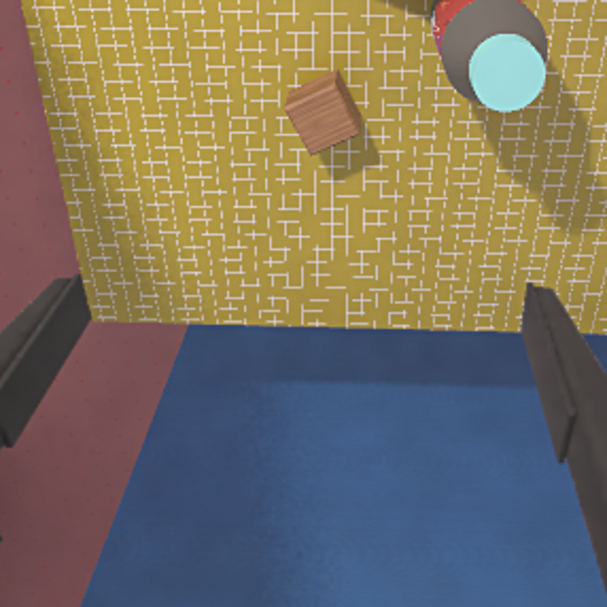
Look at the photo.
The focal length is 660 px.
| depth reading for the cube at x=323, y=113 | 14.0in |
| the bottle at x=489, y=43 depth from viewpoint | 10.1in |
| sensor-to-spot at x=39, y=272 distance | 53.1in |
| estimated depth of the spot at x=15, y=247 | 51.9in |
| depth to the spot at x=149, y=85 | 15.4in |
